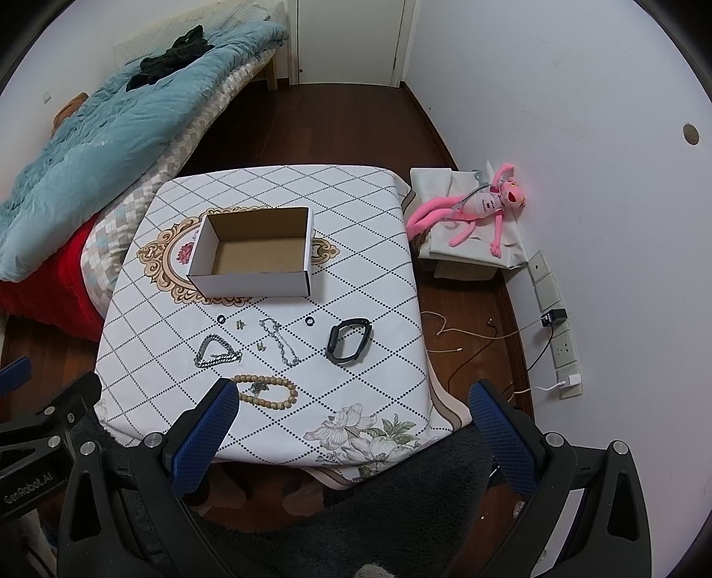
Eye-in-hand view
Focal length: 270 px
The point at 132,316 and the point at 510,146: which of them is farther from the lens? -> The point at 510,146
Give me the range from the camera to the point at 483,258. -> 773 millimetres
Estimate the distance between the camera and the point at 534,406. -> 684 millimetres
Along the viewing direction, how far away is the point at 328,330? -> 391 millimetres
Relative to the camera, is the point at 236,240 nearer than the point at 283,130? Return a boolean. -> True
